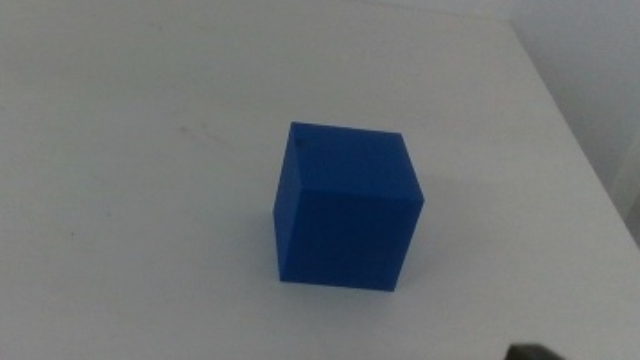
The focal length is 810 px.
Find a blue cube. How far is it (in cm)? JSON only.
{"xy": [348, 205], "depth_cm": 33.0}
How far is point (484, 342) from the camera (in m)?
0.34
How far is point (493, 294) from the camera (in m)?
0.37
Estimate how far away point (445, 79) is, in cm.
54.4
